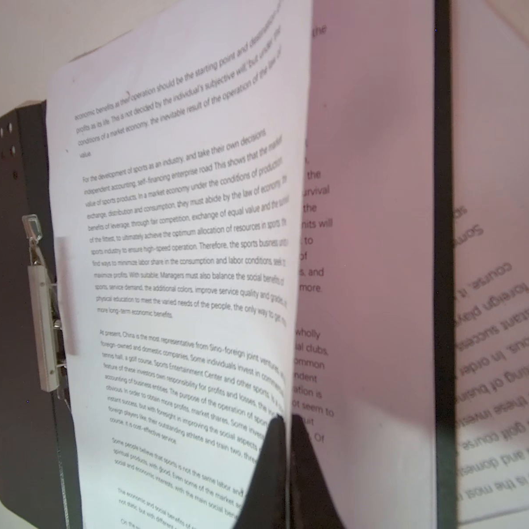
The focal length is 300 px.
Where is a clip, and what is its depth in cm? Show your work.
Pixel: (42, 311)
Edges: (34, 214), (54, 391)
Span in the image = sqrt((54 - 34)^2 + (391 - 214)^2) = 178 px
True span: about 11.9 cm
Distance = focal length * true span / span in the image = 300 * 11.9 / 178 = 20.1 cm
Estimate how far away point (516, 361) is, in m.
0.086
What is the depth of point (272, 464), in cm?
7.2
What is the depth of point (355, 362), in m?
0.109
